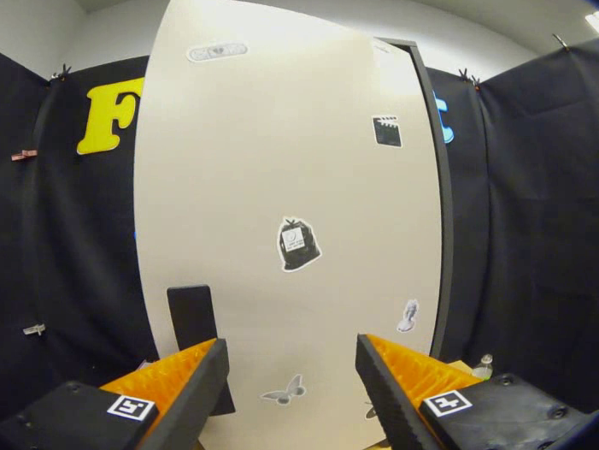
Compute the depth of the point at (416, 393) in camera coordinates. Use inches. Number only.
3.3
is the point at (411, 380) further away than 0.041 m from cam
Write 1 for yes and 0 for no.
1
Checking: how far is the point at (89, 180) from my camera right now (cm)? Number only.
62.9
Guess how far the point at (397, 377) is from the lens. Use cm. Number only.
10.0
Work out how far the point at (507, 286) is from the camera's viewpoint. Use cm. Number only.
88.8
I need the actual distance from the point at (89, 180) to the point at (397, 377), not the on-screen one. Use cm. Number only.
88.1
